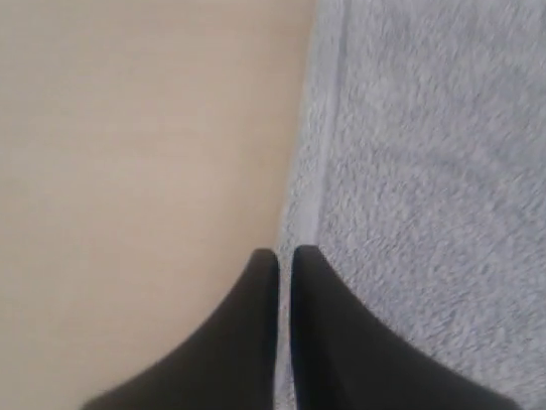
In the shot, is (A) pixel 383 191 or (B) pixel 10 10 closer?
(A) pixel 383 191

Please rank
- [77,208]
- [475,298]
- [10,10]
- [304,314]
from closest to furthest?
[304,314] < [475,298] < [77,208] < [10,10]

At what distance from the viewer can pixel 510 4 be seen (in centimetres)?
27.1

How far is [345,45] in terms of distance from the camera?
11.02 inches

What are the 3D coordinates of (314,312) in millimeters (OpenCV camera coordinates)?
(7, 18, 86)

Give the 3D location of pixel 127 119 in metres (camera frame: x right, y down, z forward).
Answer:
(-0.088, -0.052, 0.299)

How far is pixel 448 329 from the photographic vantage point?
227 millimetres

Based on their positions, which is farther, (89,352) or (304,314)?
(89,352)

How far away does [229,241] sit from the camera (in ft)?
0.859

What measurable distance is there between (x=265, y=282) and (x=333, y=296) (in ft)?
0.045

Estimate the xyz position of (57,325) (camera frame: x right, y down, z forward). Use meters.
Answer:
(-0.109, 0.061, 0.261)

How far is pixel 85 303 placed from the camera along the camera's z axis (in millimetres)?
263

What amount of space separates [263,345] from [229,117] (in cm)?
22.5

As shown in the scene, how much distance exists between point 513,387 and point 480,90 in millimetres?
145

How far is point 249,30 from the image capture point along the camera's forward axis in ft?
0.999

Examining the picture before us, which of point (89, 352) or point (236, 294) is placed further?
point (89, 352)

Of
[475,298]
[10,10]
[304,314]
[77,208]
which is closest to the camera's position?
[304,314]

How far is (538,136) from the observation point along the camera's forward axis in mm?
246

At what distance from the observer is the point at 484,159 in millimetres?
247

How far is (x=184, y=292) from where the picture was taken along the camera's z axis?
0.257 m

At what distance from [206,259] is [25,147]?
0.138 m

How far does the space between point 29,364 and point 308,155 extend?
17.4 cm

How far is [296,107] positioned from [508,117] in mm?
111
